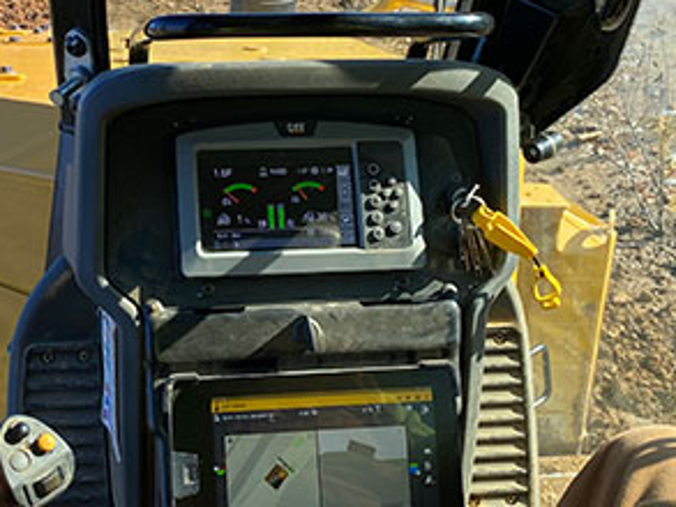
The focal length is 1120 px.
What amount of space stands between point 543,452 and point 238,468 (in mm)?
2017

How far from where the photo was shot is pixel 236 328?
2.03 meters

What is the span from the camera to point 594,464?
198cm

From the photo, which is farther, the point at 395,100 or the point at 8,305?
the point at 8,305

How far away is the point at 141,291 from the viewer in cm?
204

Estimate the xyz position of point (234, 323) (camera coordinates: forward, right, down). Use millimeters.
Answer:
(2033, -190, 127)

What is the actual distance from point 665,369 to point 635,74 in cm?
217

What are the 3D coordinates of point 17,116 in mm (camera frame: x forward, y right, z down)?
(3065, -905, -387)

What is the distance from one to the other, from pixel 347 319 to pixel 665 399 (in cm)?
301

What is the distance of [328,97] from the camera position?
2.09m

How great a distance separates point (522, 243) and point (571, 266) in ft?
4.77

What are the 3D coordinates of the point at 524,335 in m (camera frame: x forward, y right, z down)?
(2.36, 0.38, 0.17)

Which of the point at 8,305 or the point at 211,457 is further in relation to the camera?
the point at 8,305

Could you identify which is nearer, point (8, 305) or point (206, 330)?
point (206, 330)

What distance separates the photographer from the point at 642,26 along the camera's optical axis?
639 centimetres

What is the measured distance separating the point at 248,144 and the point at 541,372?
159 centimetres

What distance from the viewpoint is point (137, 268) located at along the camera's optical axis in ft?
6.71

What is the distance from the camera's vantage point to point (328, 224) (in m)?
2.10

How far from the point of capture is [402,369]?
2122mm

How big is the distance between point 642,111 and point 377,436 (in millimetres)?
4645

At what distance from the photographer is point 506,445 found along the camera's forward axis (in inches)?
91.9
